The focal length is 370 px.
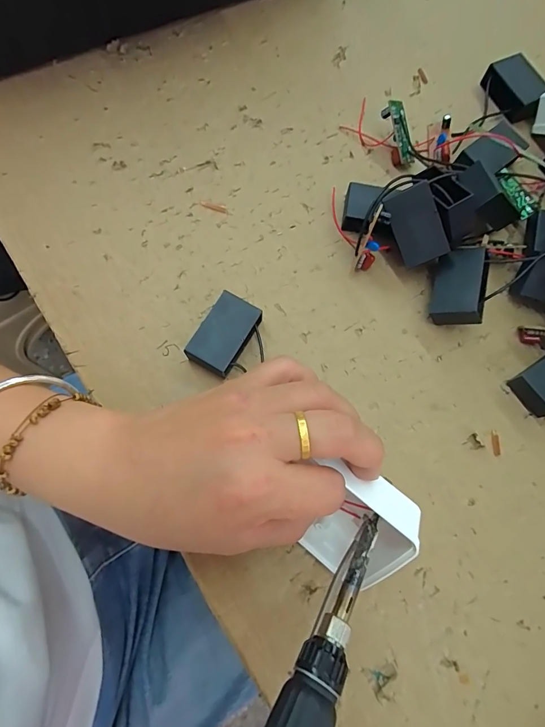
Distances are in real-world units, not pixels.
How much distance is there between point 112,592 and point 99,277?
0.812ft

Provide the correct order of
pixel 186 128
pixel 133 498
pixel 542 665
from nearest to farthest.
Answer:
pixel 133 498
pixel 542 665
pixel 186 128

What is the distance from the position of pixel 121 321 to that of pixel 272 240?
118 mm

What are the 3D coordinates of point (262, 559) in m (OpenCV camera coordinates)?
(-0.005, 0.111, 0.213)

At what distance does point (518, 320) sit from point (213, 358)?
209 mm

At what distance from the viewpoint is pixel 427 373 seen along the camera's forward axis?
9.64 inches

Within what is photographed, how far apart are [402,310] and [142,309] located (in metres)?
0.177

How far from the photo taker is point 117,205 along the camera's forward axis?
27.2cm

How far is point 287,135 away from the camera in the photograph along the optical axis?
293 mm

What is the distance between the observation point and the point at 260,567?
0.695 ft

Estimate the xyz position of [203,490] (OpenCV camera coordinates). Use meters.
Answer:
(-0.026, 0.047, 0.141)

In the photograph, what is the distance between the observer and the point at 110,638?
0.290m

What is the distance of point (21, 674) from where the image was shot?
6.91 inches

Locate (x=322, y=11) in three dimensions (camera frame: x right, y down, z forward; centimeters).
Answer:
(4.5, -31.6, 33.3)

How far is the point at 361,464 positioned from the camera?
0.160 m

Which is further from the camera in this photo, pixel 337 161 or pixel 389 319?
pixel 337 161

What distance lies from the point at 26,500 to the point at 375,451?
0.814 feet

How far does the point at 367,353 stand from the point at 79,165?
250 mm

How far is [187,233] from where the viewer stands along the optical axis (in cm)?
26.7

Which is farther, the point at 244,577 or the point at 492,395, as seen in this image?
the point at 492,395

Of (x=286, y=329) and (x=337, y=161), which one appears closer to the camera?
(x=286, y=329)

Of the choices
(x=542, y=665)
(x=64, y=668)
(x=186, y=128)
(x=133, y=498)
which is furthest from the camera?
(x=186, y=128)

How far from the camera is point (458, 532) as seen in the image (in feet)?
0.720
